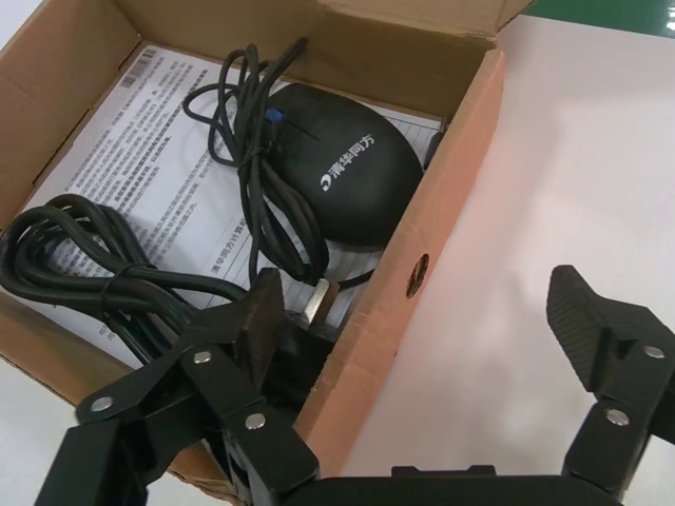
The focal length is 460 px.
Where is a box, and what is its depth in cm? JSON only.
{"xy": [405, 53], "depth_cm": 20.1}
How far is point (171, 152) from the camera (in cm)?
25.1
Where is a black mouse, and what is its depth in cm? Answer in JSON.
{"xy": [340, 153], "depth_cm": 18.8}
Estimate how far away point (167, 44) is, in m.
0.278
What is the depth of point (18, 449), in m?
0.211
